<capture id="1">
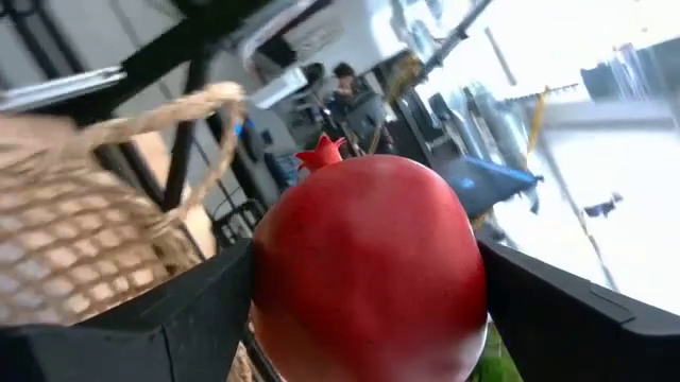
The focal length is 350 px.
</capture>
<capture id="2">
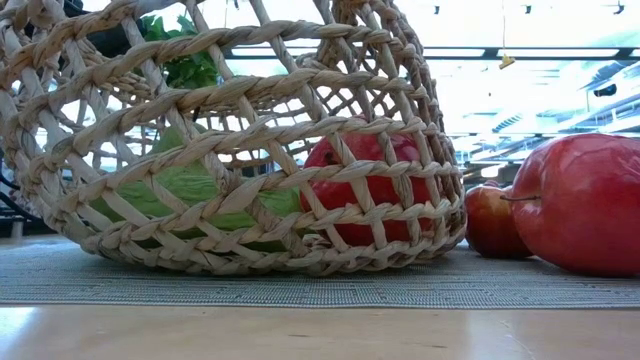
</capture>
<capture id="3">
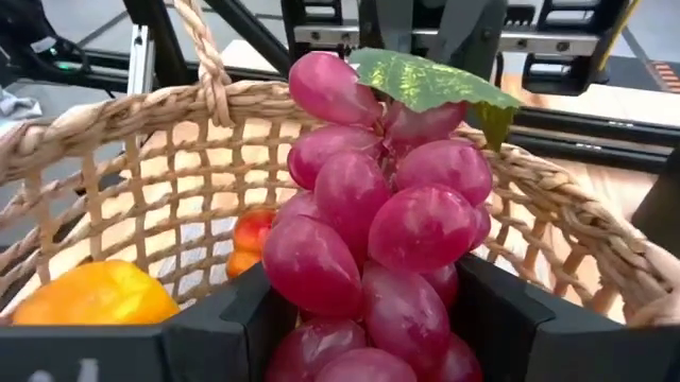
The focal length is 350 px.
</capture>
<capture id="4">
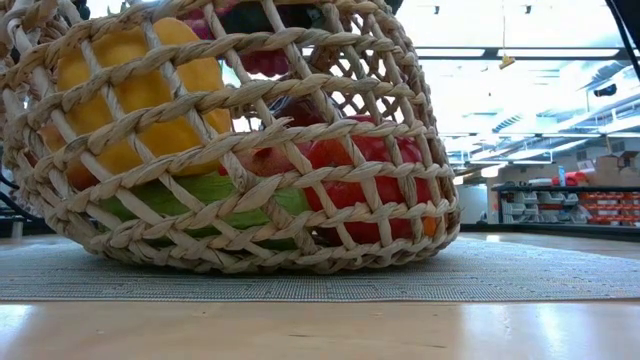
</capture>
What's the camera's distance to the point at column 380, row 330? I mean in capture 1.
8.2 cm.

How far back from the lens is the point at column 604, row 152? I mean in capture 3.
41.2 cm.

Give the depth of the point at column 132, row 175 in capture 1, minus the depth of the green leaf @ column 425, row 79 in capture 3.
44.5 cm.

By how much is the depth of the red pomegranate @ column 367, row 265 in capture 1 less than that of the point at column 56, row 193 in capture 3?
8.8 cm.

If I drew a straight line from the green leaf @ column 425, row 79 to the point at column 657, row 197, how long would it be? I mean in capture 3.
38.1 cm.

